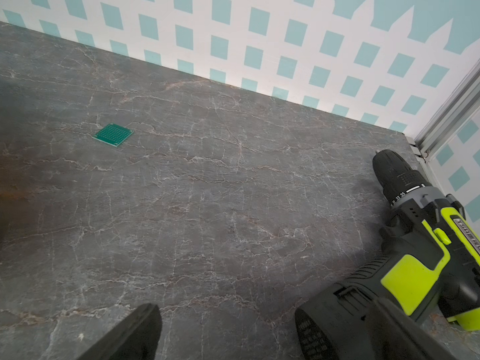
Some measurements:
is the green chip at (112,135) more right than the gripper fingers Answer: no
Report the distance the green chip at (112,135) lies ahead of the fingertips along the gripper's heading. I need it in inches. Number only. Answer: 7.6
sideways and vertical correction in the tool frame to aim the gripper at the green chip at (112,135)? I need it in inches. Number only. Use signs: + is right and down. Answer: -7.0, -1.1
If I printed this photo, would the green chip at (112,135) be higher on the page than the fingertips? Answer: yes
